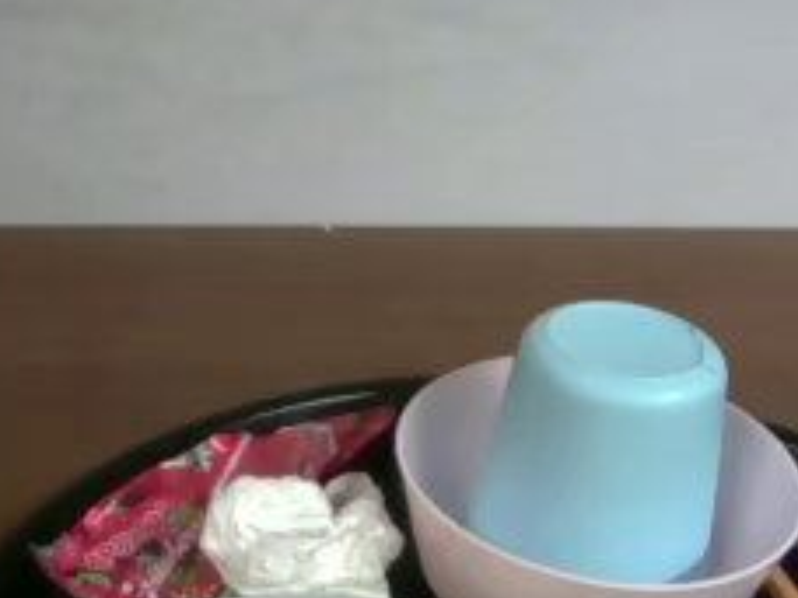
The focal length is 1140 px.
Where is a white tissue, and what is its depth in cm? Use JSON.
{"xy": [299, 536], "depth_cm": 34.7}
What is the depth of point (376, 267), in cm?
57.8
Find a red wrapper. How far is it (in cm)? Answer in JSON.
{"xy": [127, 564], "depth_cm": 36.0}
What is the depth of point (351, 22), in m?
0.57
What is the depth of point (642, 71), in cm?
58.1
